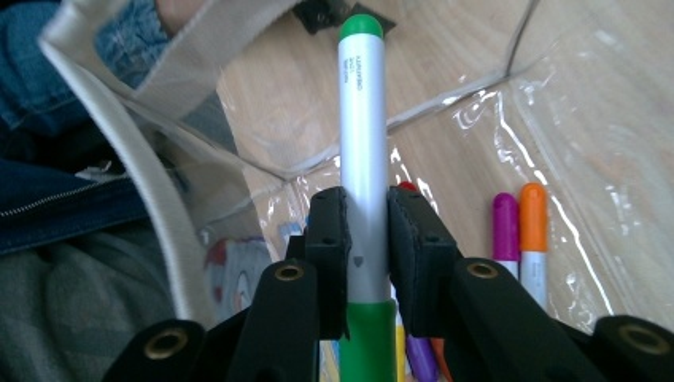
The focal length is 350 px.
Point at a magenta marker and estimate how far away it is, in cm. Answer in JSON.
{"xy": [507, 231], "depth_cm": 23.2}
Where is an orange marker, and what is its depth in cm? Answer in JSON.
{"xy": [531, 223], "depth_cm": 22.9}
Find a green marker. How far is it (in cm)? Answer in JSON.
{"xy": [363, 120], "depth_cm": 11.6}
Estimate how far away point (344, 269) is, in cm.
8.0
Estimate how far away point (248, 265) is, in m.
0.32
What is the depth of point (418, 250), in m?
0.08
